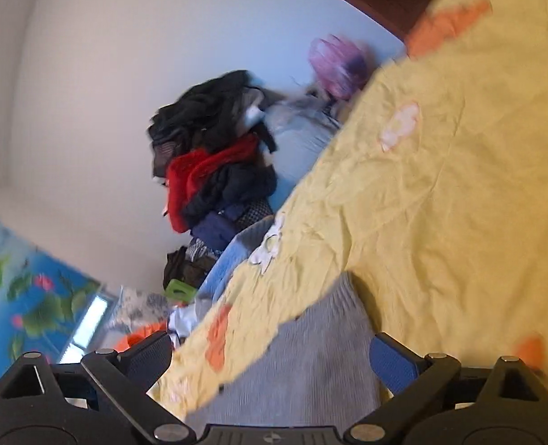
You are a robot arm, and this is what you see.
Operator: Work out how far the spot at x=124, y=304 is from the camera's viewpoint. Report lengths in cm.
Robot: 233.2 cm
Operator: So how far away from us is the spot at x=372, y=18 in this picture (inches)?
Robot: 69.4 in
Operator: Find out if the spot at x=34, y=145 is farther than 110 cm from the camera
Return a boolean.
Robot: True
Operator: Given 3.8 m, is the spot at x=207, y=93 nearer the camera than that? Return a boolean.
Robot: True
